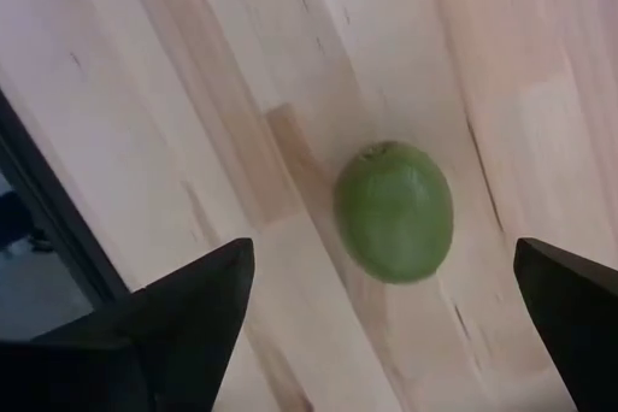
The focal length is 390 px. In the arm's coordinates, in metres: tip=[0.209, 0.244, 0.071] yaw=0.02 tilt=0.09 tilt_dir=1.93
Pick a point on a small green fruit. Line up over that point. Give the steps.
Small green fruit: pixel (392, 190)
Spot straight below the gripper: (390, 216)
Error right in the picture ≈ 0.001 m
Error up in the picture ≈ 0.009 m
Picture right, in the arm's axes = (cos(yaw), sin(yaw)) = (cos(0.02), sin(0.02)) = (1.000, 0.020)
Picture up, in the arm's axes = (-sin(yaw), cos(yaw)) = (-0.020, 1.000)
Move = error right × picture right + error up × picture up = 0.001 × (1.000, 0.020) + 0.009 × (-0.020, 1.000) = (0.001, 0.009) m
Target = tip + move = (0.209, 0.244) + (0.001, 0.009) = (0.210, 0.253) m
Length of the move = √(0.001² + 0.009²) = 0.009 m
Lined up to begin with (within 0.02 m)? 0.009 < 0.02, so yes
